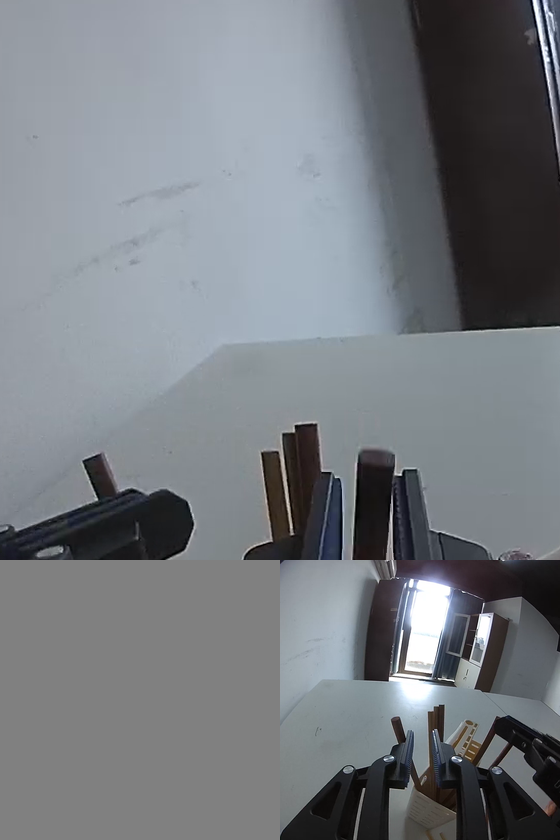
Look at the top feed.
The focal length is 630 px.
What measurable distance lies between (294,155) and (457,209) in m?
1.00

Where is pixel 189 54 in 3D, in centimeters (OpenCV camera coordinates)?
(-17.4, -41.5, 110.9)

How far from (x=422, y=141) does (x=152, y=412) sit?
1548mm

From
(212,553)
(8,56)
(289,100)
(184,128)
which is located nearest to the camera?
(212,553)

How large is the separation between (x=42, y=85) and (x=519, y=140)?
5.354 ft

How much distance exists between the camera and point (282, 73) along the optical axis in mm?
1361

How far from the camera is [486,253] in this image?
7.152 ft

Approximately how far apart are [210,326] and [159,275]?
153 millimetres

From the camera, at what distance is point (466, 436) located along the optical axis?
56.6 cm

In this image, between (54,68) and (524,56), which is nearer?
(54,68)

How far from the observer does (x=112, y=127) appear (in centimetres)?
95.2

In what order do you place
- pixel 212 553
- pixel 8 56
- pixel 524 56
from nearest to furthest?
pixel 212 553 → pixel 8 56 → pixel 524 56

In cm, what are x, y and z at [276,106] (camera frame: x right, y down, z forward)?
(-1.4, -37.9, 134.3)

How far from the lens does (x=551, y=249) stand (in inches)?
80.73

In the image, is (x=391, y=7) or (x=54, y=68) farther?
(x=391, y=7)

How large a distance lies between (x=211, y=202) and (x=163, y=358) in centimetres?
30.3

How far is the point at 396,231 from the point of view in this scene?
1833 millimetres

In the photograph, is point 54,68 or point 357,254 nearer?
point 54,68

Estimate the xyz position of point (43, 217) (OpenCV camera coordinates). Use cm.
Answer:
(-33.1, -9.2, 83.8)

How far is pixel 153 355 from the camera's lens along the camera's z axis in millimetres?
1001

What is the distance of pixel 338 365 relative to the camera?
81.1 centimetres

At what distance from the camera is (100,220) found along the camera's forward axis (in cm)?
92.7

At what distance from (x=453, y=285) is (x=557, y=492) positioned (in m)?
1.87
